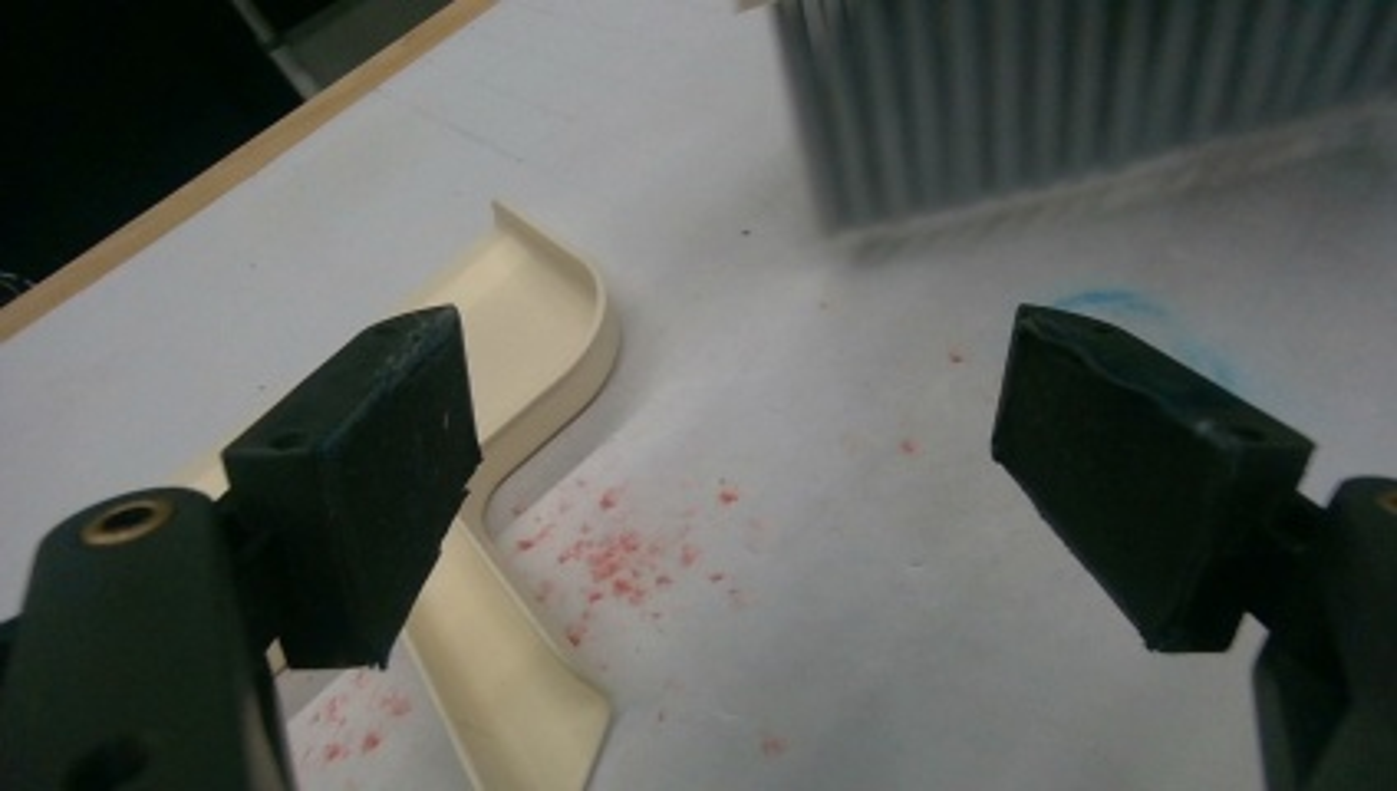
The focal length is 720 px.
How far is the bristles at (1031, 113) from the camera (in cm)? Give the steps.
True size ~ 13.2 cm
Opposite edges: (798, 113), (1303, 113)
Apparent size = 1303 - 798 = 505 px
Depth = focal length * true size / apparent size = 720 * 13.2 / 505 = 18.8 cm
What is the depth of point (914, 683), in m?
0.143
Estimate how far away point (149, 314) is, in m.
0.313
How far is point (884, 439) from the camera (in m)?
0.178
